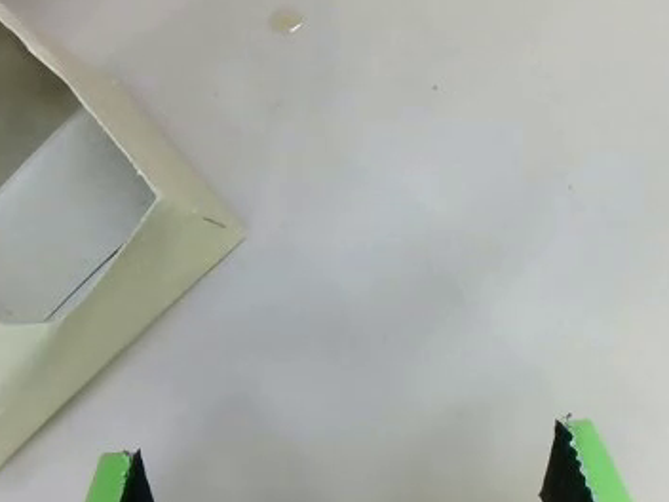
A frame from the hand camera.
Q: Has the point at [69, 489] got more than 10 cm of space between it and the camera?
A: Yep
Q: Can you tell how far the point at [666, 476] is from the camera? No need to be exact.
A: 22 cm or so.
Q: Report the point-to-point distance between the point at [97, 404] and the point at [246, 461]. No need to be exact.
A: roughly 6 cm
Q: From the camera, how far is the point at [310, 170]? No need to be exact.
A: About 25 cm from the camera.
